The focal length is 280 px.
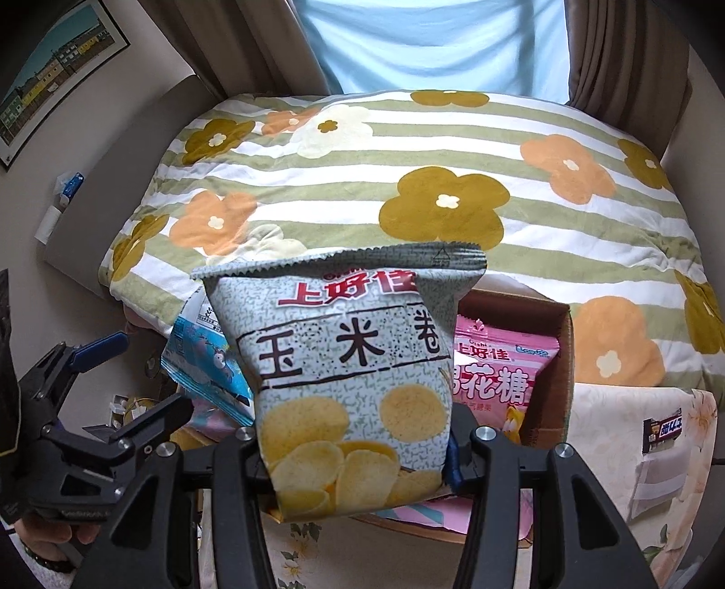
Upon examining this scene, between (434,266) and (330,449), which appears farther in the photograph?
(434,266)

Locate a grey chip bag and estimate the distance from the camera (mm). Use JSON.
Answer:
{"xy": [349, 363], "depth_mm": 76}

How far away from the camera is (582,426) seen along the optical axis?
0.660 feet

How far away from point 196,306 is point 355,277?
12.4 cm

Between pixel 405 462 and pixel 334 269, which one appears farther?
pixel 334 269

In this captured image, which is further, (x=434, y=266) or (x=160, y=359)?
(x=160, y=359)

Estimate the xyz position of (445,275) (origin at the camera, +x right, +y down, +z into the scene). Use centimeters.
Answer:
(2.9, -1.2, 9.4)

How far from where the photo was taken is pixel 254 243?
0.648 metres

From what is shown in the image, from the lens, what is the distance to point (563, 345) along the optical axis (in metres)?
0.160

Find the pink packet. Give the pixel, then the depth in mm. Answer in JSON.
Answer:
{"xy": [503, 376], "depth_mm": 146}

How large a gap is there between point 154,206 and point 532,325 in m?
1.111

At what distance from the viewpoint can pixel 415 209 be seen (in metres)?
0.571

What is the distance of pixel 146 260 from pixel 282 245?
396 millimetres

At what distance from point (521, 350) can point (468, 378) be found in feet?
0.153

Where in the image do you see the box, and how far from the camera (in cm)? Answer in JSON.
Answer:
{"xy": [554, 363], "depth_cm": 16.6}

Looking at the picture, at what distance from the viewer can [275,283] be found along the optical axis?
8.5cm

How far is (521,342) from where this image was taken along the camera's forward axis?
0.167 metres

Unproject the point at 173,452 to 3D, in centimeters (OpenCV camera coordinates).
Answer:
(-5.9, 4.5, 6.3)

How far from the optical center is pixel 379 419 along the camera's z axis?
73 millimetres

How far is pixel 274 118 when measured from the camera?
34.69 inches
